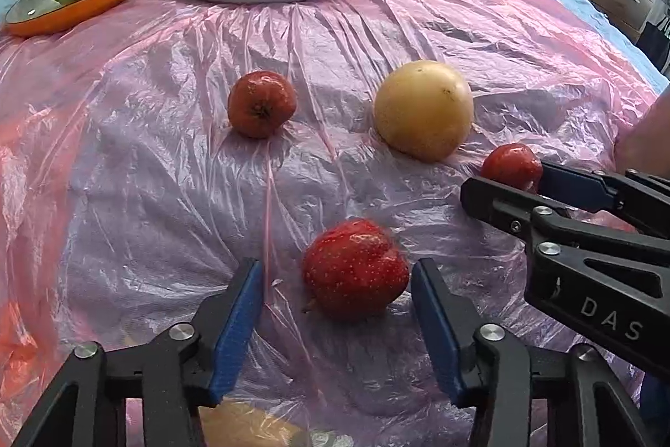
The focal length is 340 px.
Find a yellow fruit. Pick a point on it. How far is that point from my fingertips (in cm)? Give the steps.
Where the fingertips would meet: pixel (334, 267), depth ≈ 13.1 cm
Yellow fruit: pixel (423, 108), depth ≈ 14.9 cm
Ahead = object depth − fingertip depth = 14.9 − 13.1 = 1.8 cm
Right of the fingertips ≈ 4.1 cm
Down from the fingertips ≈ -6.7 cm
Total distance = √(ahead² + right² + down²) = √(1.8² + 4.1² + (-6.7)²) = 8.1 cm
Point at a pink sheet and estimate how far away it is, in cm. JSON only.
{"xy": [82, 191], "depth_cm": 11.6}
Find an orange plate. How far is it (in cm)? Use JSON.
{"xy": [63, 18], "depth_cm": 19.6}
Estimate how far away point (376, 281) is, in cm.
10.5
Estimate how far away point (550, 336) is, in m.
0.12
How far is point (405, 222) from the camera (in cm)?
14.2
